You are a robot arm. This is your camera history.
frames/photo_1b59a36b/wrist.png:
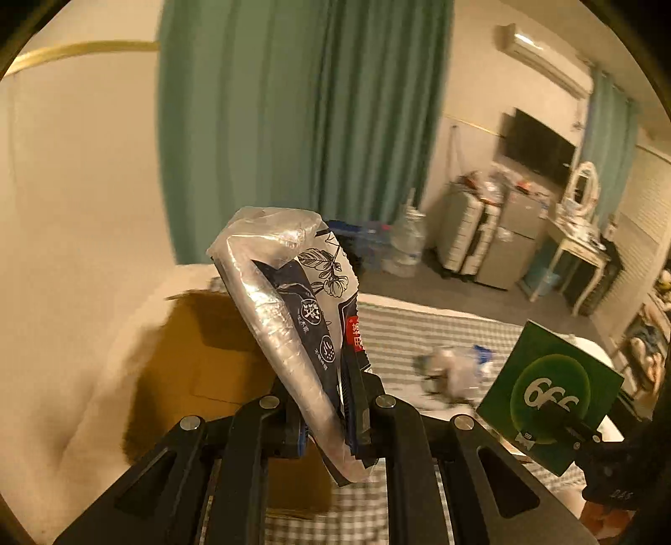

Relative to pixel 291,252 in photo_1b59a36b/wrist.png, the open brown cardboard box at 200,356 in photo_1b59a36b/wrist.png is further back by 29 cm.
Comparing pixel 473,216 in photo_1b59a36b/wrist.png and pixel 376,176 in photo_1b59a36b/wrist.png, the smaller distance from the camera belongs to pixel 473,216 in photo_1b59a36b/wrist.png.
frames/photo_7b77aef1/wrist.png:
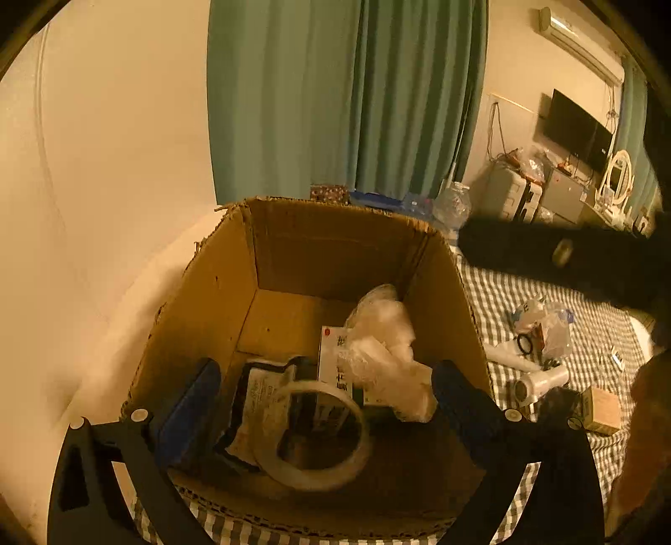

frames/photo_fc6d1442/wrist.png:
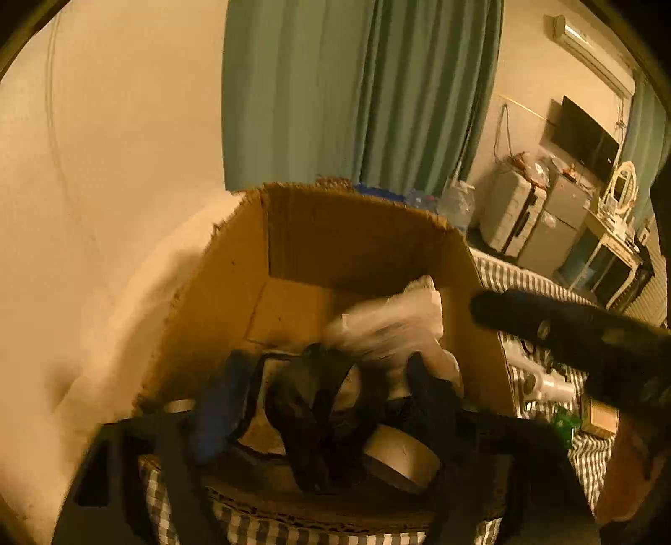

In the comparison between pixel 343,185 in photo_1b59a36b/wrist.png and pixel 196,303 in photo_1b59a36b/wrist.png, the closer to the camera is pixel 196,303 in photo_1b59a36b/wrist.png.
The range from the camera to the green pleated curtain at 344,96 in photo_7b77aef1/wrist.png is 132 cm.
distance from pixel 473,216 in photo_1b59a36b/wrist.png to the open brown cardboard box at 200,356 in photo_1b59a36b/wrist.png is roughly 162 cm
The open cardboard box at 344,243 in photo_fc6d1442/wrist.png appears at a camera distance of 28 cm.
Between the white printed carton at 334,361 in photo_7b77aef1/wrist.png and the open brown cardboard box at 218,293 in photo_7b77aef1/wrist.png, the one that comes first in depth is the white printed carton.
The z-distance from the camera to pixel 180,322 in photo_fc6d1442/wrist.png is 13 cm.
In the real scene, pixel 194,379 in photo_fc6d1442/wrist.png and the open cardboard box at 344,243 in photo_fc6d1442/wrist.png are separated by 20 cm, point to point.
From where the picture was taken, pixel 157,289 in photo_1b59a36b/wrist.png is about 48 cm away.
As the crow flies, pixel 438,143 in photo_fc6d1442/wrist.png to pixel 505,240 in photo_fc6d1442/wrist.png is 82 cm.
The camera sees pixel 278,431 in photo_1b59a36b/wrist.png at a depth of 7 cm.
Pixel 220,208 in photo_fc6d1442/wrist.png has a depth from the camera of 42 cm.
